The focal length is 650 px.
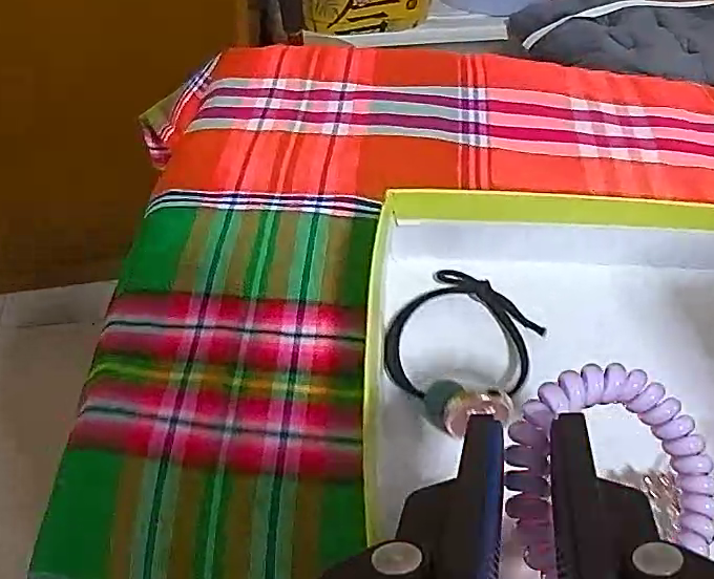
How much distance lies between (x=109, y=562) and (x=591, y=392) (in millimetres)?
145

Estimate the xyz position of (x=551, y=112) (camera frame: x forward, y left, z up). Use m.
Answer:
(0.301, -0.094, 0.088)

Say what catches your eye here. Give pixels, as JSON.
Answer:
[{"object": "purple spiral hair tie", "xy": [645, 403]}]

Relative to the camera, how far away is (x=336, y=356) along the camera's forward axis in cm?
21.6

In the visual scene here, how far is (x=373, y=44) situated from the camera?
2.764 ft

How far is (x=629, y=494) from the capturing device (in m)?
0.093

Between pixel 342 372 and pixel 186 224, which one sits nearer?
pixel 342 372

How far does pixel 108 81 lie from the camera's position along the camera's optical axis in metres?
0.626

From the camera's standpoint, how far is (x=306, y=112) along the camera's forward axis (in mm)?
300

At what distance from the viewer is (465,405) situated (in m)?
0.185

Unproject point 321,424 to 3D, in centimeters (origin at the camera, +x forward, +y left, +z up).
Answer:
(20.1, 1.2, -4.2)

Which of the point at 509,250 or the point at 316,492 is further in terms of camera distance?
the point at 509,250

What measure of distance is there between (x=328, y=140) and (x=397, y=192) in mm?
81

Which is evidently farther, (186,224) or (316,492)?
(186,224)

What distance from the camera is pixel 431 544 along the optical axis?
0.087m

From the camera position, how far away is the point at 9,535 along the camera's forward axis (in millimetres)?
657

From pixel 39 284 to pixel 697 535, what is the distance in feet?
3.003

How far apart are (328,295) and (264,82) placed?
0.466 feet
